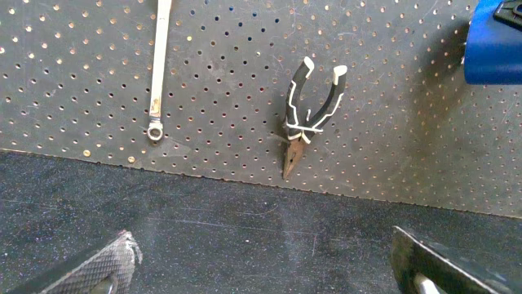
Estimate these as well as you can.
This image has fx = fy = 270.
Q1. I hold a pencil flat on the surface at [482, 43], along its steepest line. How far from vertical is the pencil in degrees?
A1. 3

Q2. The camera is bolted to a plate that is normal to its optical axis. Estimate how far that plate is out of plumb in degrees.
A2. 30

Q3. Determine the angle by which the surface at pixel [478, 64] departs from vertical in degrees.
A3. 26

